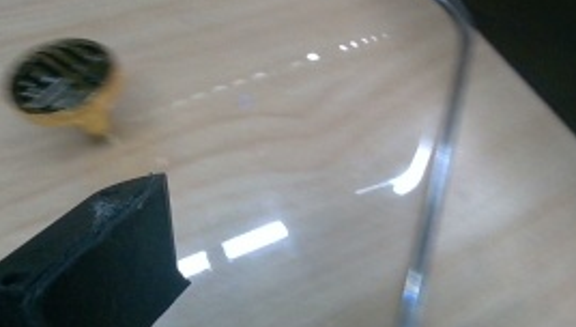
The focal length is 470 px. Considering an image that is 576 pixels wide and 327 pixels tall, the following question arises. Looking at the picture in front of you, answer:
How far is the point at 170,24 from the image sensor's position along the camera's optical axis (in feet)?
0.713

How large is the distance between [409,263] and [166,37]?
0.142m

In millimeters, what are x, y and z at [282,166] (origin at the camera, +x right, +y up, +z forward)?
(-1, -1, 172)

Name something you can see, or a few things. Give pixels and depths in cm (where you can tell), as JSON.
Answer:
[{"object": "clear square plastic lid", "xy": [250, 125]}, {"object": "small round knob", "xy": [67, 82], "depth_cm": 15.7}, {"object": "table", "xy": [542, 287], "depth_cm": 13.9}]

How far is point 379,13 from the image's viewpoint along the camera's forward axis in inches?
8.34

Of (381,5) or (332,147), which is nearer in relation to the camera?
(332,147)

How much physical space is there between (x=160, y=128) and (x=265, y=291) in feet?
0.255

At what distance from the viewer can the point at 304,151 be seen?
17.4 centimetres

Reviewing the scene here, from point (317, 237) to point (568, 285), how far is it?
0.083 m

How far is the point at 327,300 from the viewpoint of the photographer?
14.4 cm

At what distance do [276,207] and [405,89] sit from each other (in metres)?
0.073

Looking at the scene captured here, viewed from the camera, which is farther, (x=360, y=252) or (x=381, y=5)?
(x=381, y=5)

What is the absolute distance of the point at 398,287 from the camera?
144 millimetres

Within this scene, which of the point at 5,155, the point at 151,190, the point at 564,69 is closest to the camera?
the point at 151,190

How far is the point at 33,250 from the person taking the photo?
66mm

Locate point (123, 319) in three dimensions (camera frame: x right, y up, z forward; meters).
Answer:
(-0.025, -0.024, 0.075)

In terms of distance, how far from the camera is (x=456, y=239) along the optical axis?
150 millimetres

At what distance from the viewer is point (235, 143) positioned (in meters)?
0.180
